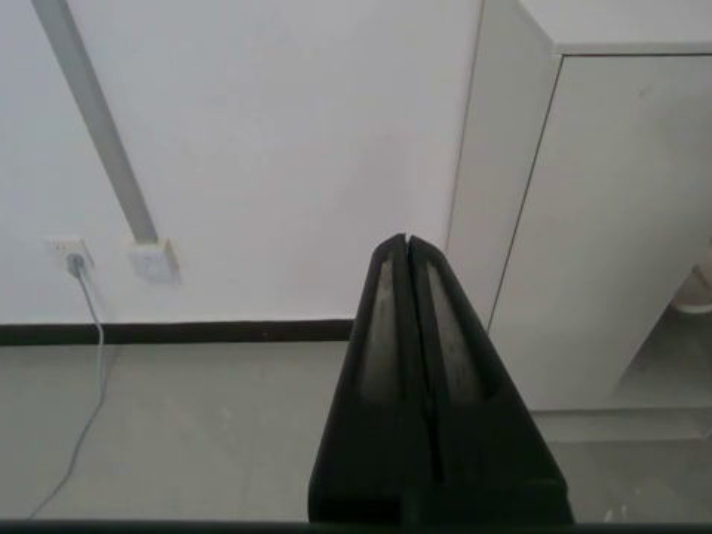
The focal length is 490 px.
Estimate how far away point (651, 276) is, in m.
0.651
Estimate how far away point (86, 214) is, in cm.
92.8
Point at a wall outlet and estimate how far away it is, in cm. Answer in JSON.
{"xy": [153, 257], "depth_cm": 96.0}
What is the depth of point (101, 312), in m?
1.114
